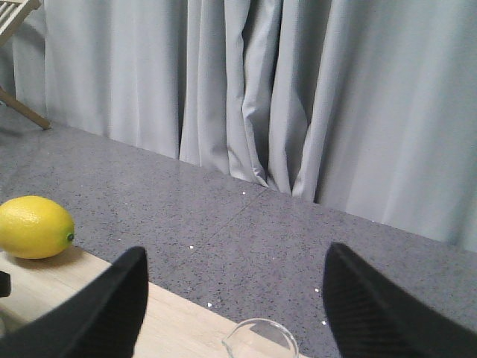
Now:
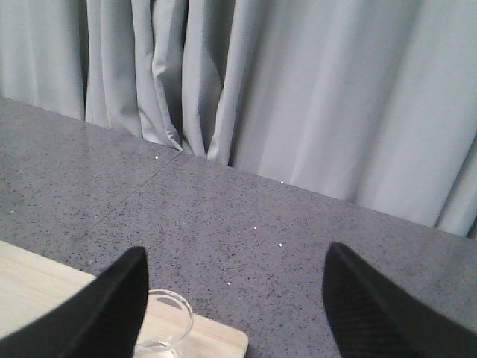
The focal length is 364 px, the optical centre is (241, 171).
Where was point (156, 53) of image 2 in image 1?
[247, 96]
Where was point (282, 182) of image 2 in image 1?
[372, 220]
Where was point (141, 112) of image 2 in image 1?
[229, 150]
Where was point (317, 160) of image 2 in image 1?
[412, 198]
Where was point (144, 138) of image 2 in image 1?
[232, 175]
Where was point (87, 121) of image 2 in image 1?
[181, 159]
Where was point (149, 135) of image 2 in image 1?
[236, 172]
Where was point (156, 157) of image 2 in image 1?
[244, 193]
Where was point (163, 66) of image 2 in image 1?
[253, 108]
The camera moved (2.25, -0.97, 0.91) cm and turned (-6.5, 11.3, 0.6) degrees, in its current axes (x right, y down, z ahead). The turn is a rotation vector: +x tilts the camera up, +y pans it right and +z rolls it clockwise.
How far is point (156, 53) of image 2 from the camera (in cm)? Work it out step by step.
Match in image 1: (247, 96)
Lens distortion: small
Corrected for the turn = (247, 96) rotated by (6.5, -11.3, -0.6) degrees = (172, 50)
Parallax in x = 172 − 156 = 16 px
Pixels from centre = 172 − 241 = -69 px
Depth = (focal length × move right − pixels from centre × move ahead) / parallax = (364 × 2.25 − (-69) × 0.91) / 16 = (819 − (-62.79)) / 16 = 881.79 / 16 = 55.1 cm
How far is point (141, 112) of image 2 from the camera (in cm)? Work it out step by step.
Match in image 1: (229, 150)
Lens distortion: small
Corrected for the turn = (229, 150) rotated by (6.5, -11.3, -0.6) degrees = (155, 107)
Parallax in x = 155 − 141 = 14 px
Pixels from centre = 155 − 241 = -86 px
Depth = (focal length × move right − pixels from centre × move ahead) / parallax = (364 × 2.25 − (-86) × 0.91) / 14 = (819 − (-78.26)) / 14 = 897.26 / 14 = 64.1 cm
